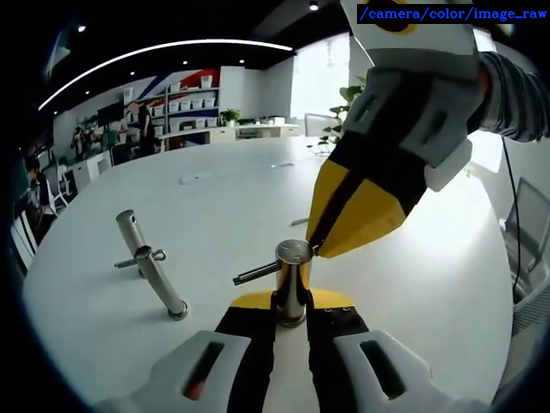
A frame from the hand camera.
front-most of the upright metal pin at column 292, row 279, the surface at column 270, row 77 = upright metal pin at column 292, row 279
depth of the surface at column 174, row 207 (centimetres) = 25.3
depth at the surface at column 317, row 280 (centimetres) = 15.2
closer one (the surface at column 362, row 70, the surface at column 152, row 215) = surface at column 152, row 215
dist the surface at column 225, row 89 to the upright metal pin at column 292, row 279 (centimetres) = 566.7
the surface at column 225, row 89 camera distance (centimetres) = 417.7
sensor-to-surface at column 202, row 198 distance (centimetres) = 28.6
